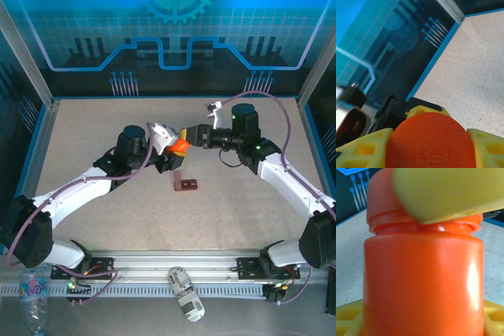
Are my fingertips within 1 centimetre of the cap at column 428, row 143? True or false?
false
